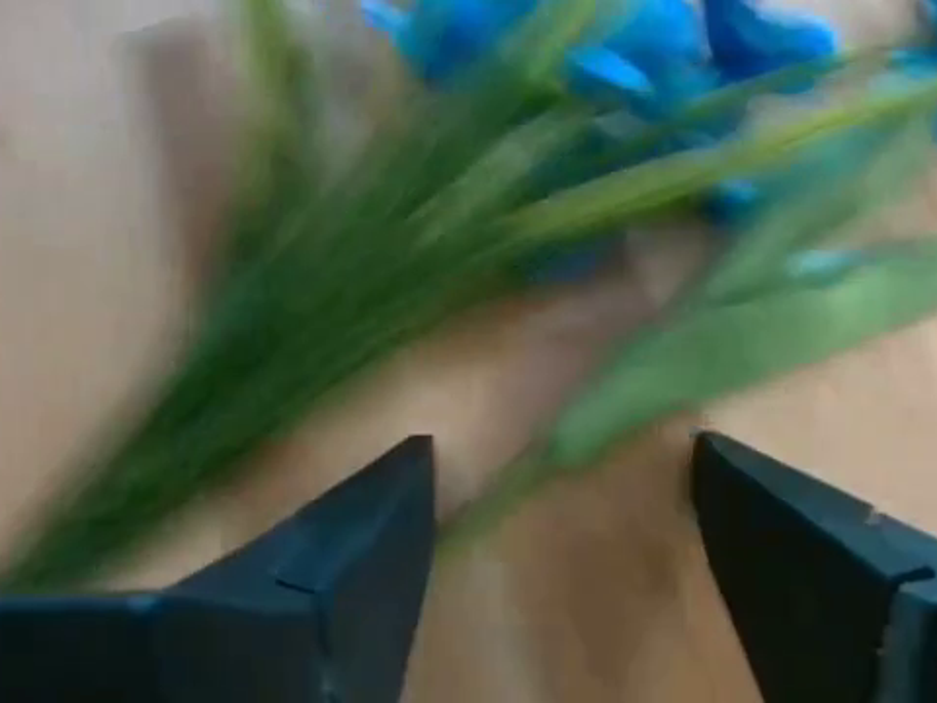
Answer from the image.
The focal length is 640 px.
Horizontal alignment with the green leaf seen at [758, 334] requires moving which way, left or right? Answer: right
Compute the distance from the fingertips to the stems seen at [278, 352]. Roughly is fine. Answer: 56 mm
